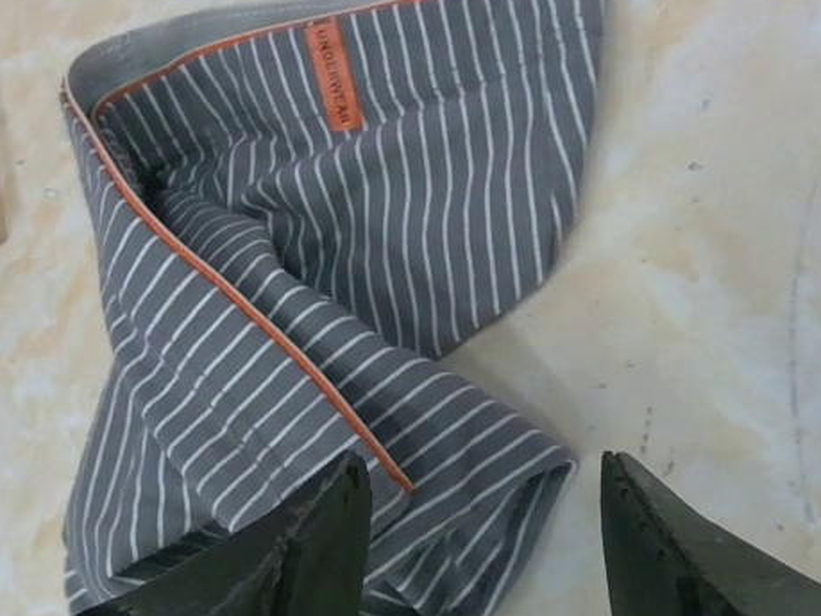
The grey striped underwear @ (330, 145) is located 12 centimetres from the end effector's fingertips.
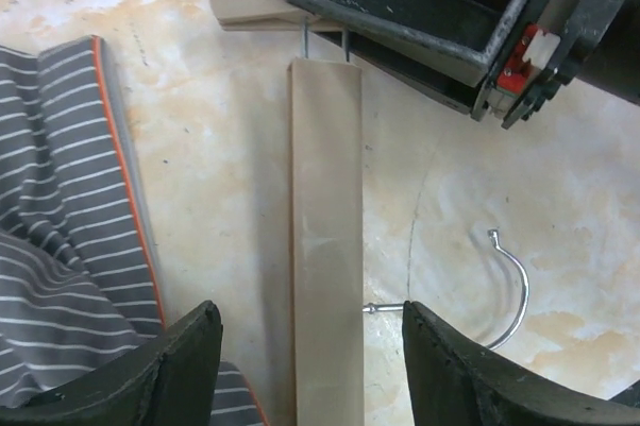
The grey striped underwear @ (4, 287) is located 10 centimetres from the end effector's fingertips.
